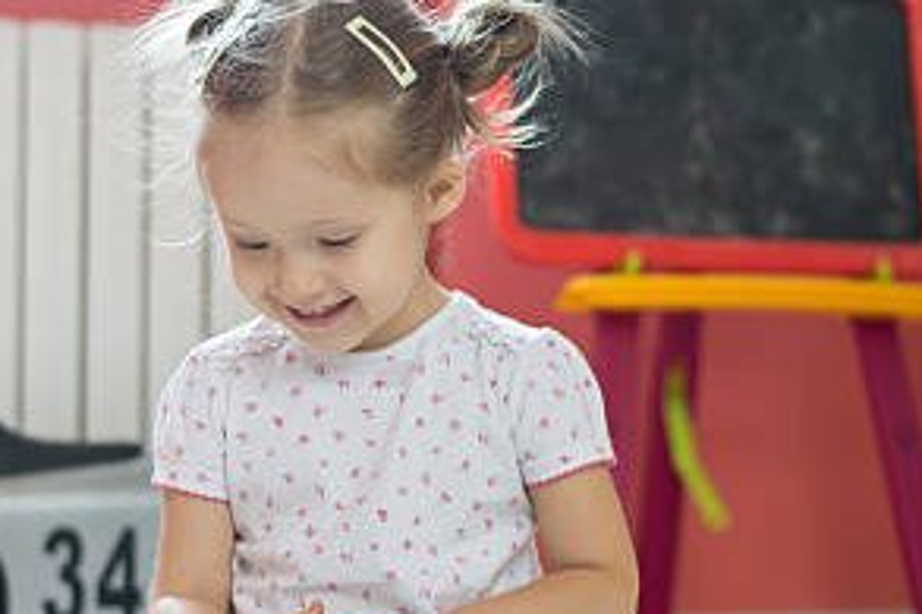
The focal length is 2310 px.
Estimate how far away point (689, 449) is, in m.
2.410
